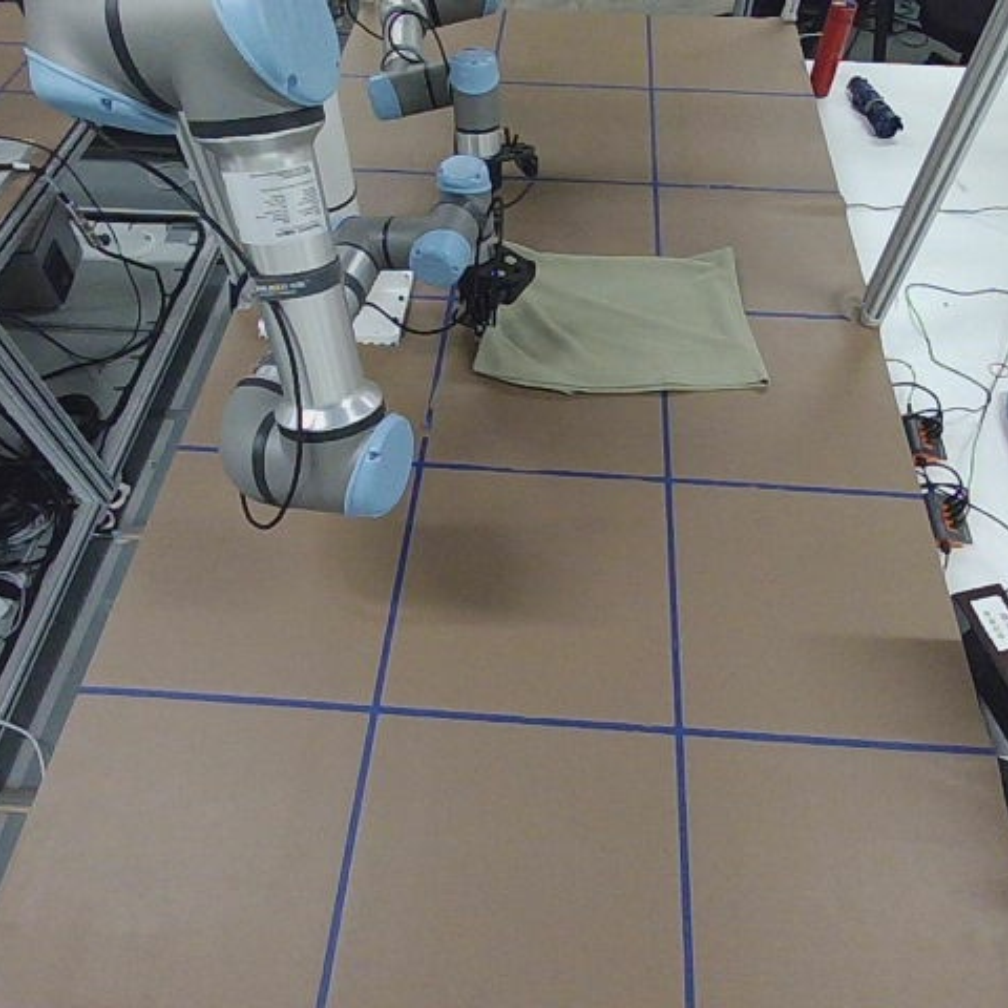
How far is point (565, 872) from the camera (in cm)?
91.0
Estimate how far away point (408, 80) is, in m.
1.308
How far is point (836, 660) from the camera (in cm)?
106.2
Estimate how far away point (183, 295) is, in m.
2.517
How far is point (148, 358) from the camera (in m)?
2.377
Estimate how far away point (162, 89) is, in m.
0.639
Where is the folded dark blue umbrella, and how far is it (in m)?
(864, 97), 2.034 m
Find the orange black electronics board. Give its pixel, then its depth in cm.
(948, 507), 128.0 cm
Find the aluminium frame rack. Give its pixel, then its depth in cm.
(5, 477), 206.0 cm
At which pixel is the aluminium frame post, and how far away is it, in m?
(1004, 34), 1.015 m
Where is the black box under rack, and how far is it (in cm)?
(36, 278), 240.4 cm
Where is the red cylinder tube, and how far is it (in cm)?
(834, 38), 198.5 cm
